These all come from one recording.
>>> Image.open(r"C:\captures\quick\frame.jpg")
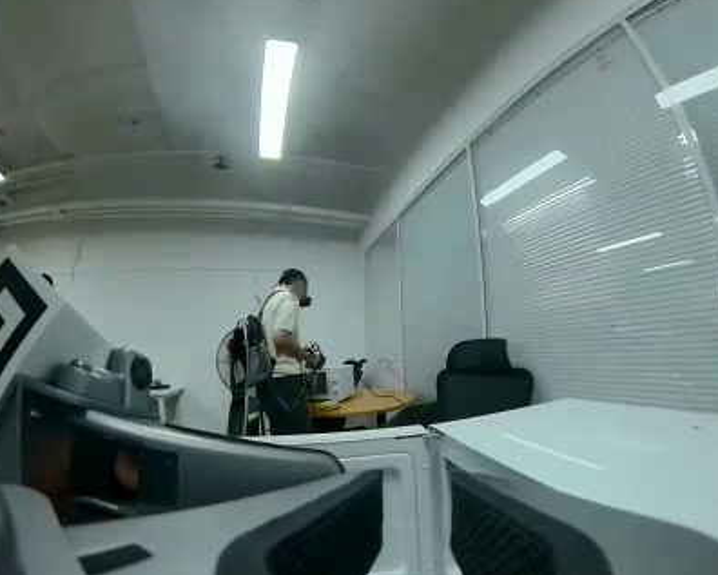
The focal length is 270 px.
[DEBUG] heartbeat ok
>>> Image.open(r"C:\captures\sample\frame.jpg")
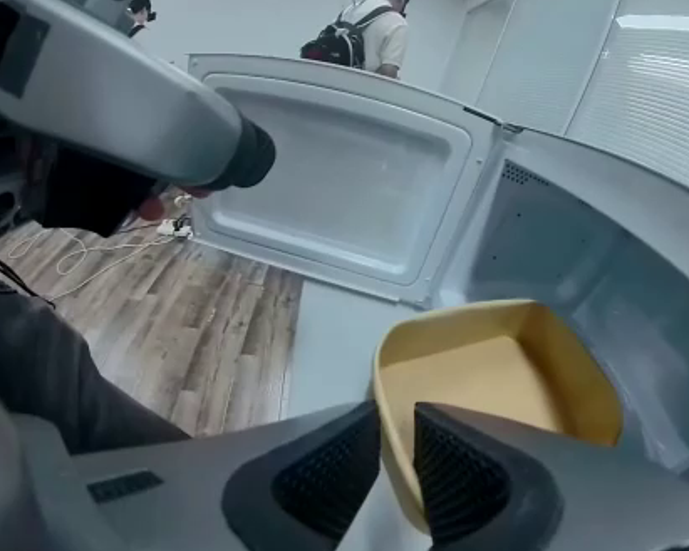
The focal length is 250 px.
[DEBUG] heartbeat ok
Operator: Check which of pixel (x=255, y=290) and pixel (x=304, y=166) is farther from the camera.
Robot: pixel (x=255, y=290)
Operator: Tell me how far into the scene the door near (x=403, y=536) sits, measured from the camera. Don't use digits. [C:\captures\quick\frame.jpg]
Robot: ten inches
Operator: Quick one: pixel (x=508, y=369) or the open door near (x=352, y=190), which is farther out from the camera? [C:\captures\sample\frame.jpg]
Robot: the open door near (x=352, y=190)
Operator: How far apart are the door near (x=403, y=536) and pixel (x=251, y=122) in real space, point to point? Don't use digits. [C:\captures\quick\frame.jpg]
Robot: one hundred twenty-five inches
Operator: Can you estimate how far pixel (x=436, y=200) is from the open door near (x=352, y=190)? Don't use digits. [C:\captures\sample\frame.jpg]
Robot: four inches
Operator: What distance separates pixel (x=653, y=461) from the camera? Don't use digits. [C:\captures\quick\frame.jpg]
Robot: four inches
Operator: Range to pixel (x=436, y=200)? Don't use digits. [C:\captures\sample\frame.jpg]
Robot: ten inches
